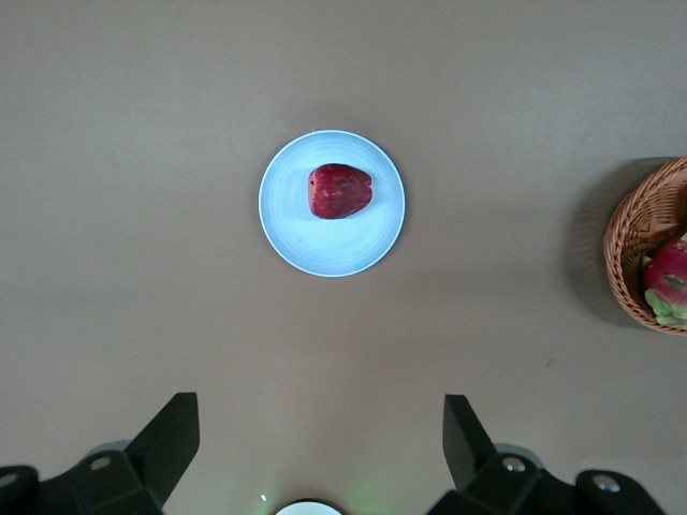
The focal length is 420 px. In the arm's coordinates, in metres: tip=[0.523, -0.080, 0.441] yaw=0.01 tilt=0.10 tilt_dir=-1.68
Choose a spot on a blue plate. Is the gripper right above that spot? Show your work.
Blue plate: pixel (339, 247)
Where the gripper would land: (343, 248)
Offset right in the image ≈ -0.005 m
Offset up in the image ≈ 0.002 m
Image right, in the arm's axes = (cos(yaw), sin(yaw)) = (cos(0.01), sin(0.01)) = (1.000, 0.010)
Image up, in the arm's axes = (-sin(yaw), cos(yaw)) = (-0.010, 1.000)
Move = offset right · image right + offset up · image up = -0.005 · (1.000, 0.010) + 0.002 · (-0.010, 1.000) = (-0.005, 0.002) m
New position = tip + move = (0.523, -0.080) + (-0.005, 0.002) = (0.518, -0.078) m
Distance to move = √((-0.005)² + 0.002²) = 0.005 m
Lined up (within 0.02 m)? 0.005 < 0.02, so yes
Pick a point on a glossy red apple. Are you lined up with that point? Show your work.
Glossy red apple: pixel (339, 188)
Where the gripper would land: (343, 248)
Offset right in the image ≈ -0.001 m
Offset up in the image ≈ 0.086 m
Image right, in the arm's axes = (cos(yaw), sin(yaw)) = (cos(0.01), sin(0.01)) = (1.000, 0.010)
Image up, in the arm's axes = (-sin(yaw), cos(yaw)) = (-0.010, 1.000)
Move = offset right · image right + offset up · image up = -0.001 · (1.000, 0.010) + 0.086 · (-0.010, 1.000) = (-0.002, 0.086) m
New position = tip + move = (0.523, -0.080) + (-0.002, 0.086) = (0.521, 0.006) m
Distance to move = √((-0.002)² + 0.086²) = 0.086 m
Lined up (within 0.02 m)? 0.086 ≥ 0.02, so no
